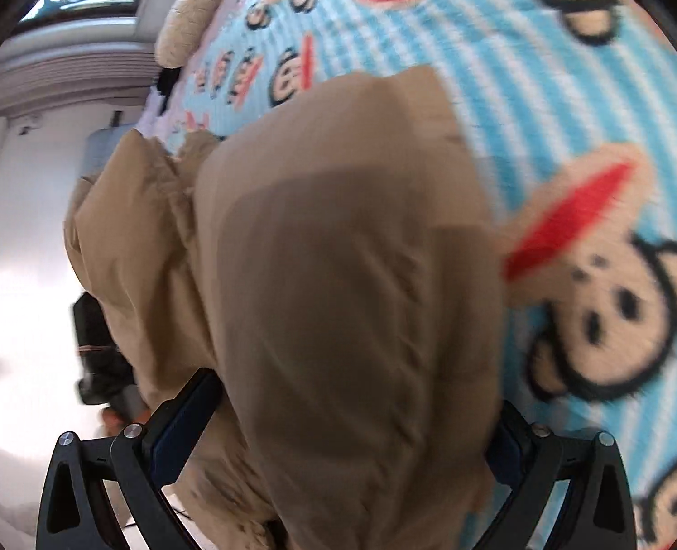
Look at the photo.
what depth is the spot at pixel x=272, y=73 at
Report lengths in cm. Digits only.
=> 17.6
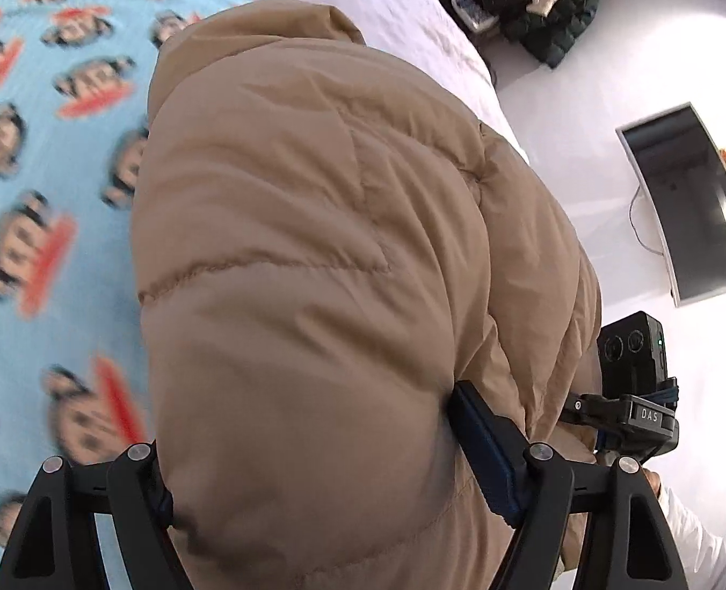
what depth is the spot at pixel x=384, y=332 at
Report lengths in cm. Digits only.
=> 9.4
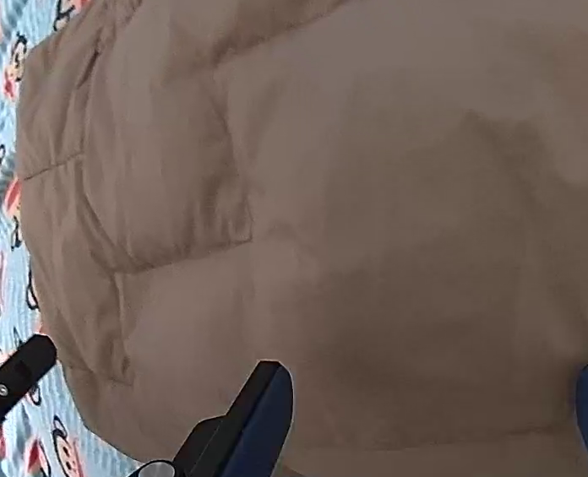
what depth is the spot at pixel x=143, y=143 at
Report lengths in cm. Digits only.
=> 19.7
